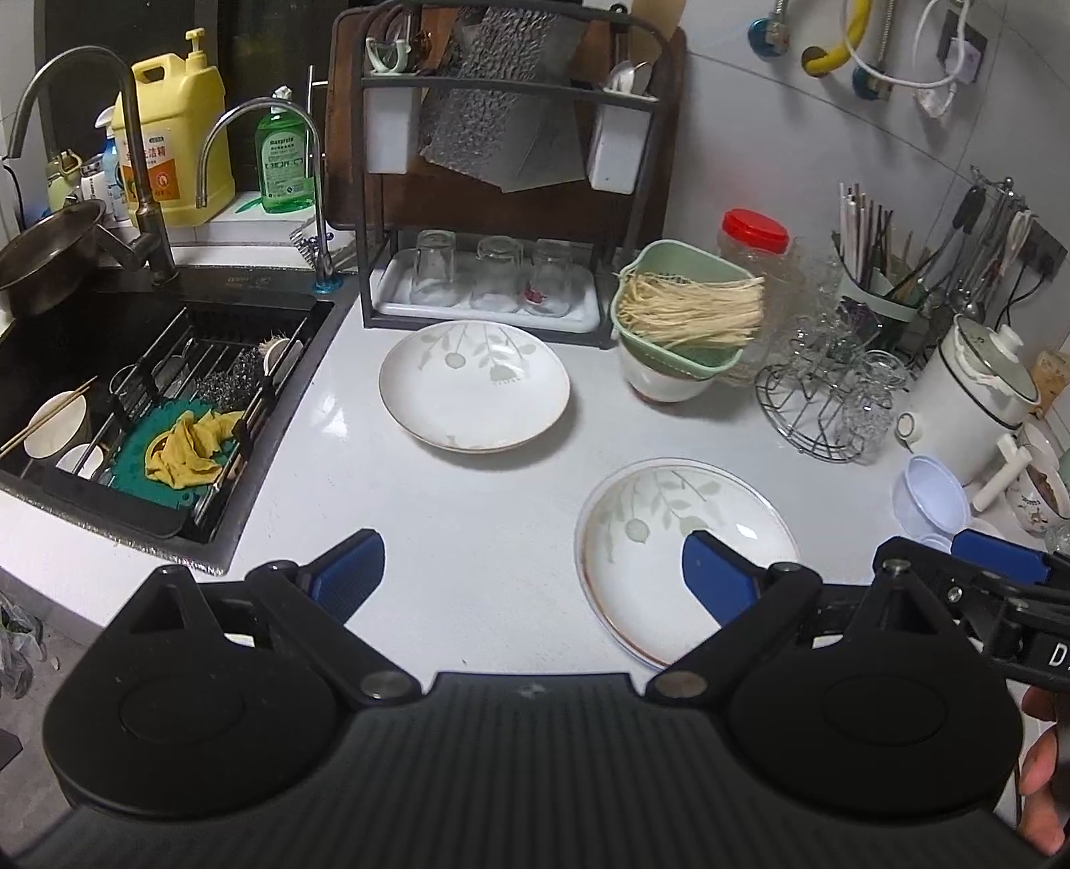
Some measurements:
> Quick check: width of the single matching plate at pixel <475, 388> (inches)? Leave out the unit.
7.3
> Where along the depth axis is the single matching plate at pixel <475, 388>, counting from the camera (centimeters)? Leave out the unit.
51.9
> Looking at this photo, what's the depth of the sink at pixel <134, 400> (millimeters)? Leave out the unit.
496
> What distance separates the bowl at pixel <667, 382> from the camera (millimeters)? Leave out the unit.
483
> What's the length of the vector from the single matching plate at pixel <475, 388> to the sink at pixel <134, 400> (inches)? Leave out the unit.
18.0
